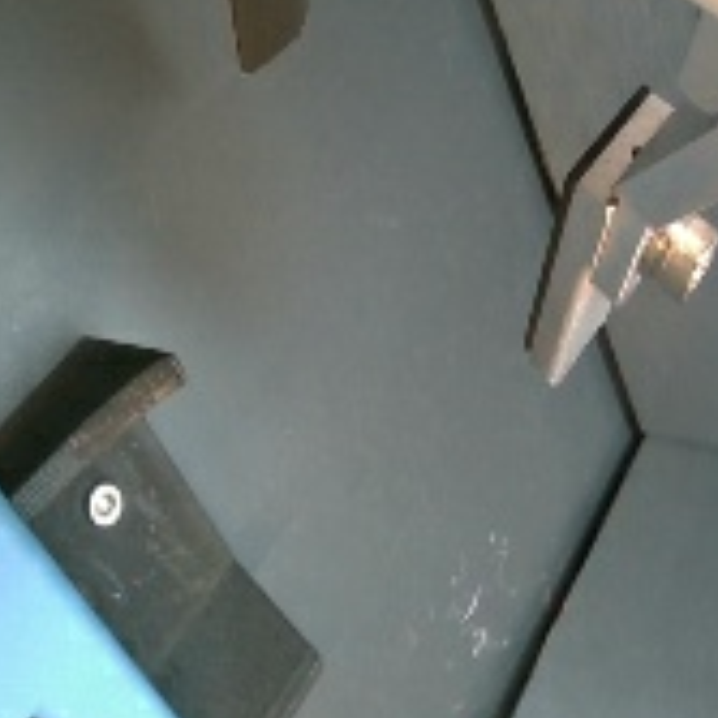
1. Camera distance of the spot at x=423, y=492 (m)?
0.298 m
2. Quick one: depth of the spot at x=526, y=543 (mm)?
340 mm
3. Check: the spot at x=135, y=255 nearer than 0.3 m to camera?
yep
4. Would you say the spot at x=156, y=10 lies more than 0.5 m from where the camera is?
nope
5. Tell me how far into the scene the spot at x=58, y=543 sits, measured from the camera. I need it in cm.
20.3 cm
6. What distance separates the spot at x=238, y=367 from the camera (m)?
0.243 m
